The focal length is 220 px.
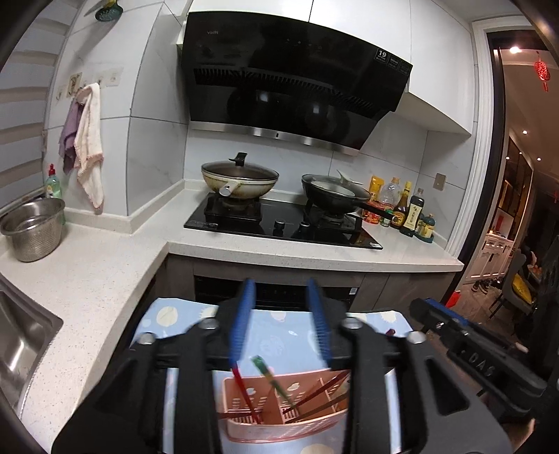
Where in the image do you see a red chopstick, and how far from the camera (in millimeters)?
(243,391), 189 millimeters

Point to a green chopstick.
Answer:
(266, 372)

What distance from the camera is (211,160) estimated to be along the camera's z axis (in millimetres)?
1054

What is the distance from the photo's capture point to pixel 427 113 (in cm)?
77.5

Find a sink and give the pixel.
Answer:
[21, 346]

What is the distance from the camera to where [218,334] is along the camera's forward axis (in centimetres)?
8.0

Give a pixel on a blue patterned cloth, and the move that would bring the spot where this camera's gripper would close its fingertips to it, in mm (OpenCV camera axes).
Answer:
(279, 331), offset (0, 190, 291)

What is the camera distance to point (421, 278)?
78.1 centimetres

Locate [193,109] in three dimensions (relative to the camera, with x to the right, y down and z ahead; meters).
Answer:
(-0.406, -0.550, 0.840)

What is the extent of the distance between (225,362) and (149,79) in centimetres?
73.4

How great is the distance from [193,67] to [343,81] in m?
0.57

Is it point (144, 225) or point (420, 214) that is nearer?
point (144, 225)

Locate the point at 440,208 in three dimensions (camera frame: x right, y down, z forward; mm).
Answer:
(938, -105, 1002)

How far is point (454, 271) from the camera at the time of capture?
31.21 inches

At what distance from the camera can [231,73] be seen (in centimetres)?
65.6

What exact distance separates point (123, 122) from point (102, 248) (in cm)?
35.6

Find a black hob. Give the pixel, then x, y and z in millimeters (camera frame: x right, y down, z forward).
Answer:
[279,223], at (-1, -10, 762)

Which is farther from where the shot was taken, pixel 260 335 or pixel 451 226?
pixel 451 226

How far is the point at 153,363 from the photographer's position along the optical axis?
6.1 centimetres

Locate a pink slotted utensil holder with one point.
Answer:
[279,428]

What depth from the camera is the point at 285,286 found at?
0.70m

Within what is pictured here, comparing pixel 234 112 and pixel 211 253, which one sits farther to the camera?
pixel 234 112

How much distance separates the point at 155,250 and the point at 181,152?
2.136ft
